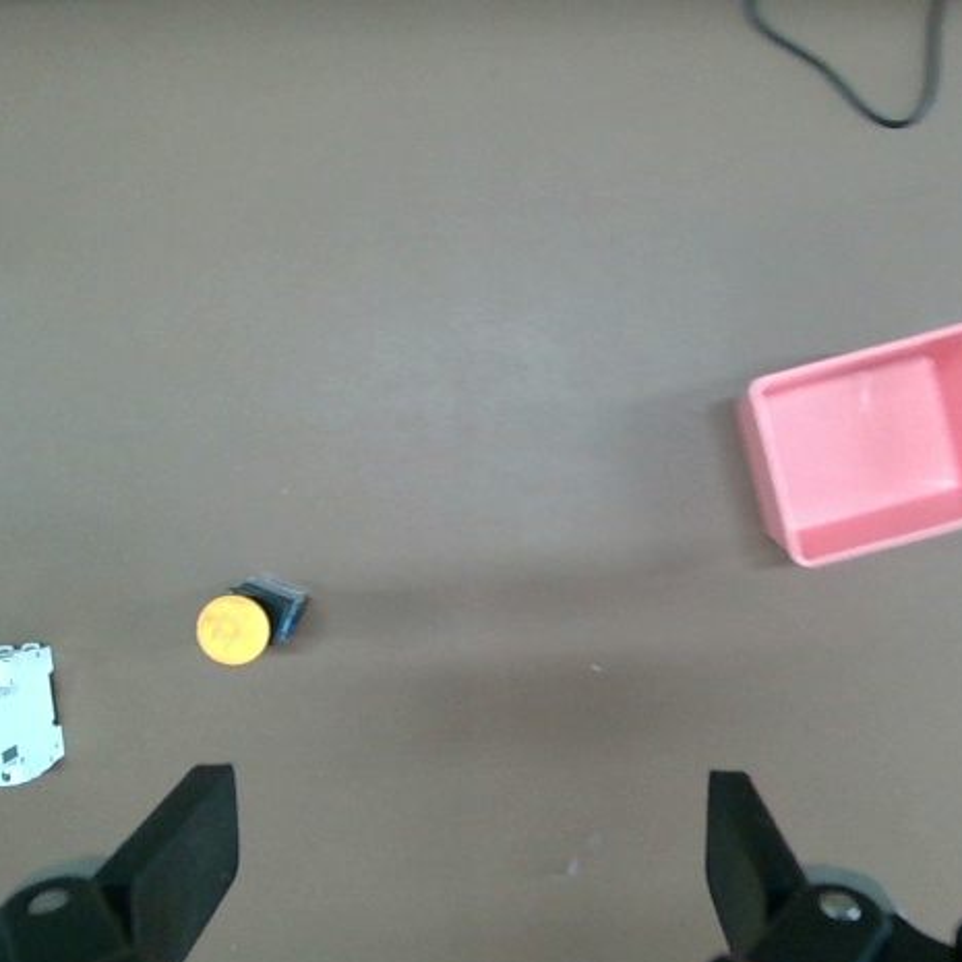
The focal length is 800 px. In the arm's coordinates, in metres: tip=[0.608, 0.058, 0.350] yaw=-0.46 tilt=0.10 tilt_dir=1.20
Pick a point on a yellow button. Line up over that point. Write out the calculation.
Yellow button: at (230, 625)
Going straight down, the gripper lands at: (516, 584)
Error right in the picture ≈ -0.154 m
Error up in the picture ≈ -0.011 m
Picture right, in the arm's axes = (cos(yaw), sin(yaw)) = (cos(-0.46), sin(-0.46)) = (0.896, -0.444)
Picture up, in the arm's axes = (-sin(yaw), cos(yaw)) = (0.444, 0.896)
Move = error right · picture right + error up · picture up = -0.154 · (0.896, -0.444) + (-0.011) · (0.444, 0.896) = (-0.143, 0.059) m
Target = tip + move = (0.608, 0.058) + (-0.143, 0.059) = (0.465, 0.117) m
Distance to move = √((-0.143)² + 0.059²) = 0.155 m
Already lined up (within 0.02 m)? 0.155 ≥ 0.02, so no
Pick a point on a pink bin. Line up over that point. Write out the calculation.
Pink bin: at (896, 443)
Going straight down, the gripper lands at: (516, 584)
Error right in the picture ≈ 0.244 m
Error up in the picture ≈ 0.085 m
Picture right, in the arm's axes = (cos(yaw), sin(yaw)) = (cos(-0.46), sin(-0.46)) = (0.896, -0.444)
Picture up, in the arm's axes = (-sin(yaw), cos(yaw)) = (0.444, 0.896)
Move = error right · picture right + error up · picture up = 0.244 · (0.896, -0.444) + 0.085 · (0.444, 0.896) = (0.256, -0.032) m
Target = tip + move = (0.608, 0.058) + (0.256, -0.032) = (0.864, 0.026) m
Distance to move = √(0.256² + (-0.032)²) = 0.258 m
Already lined up (within 0.02 m)? 0.258 ≥ 0.02, so no
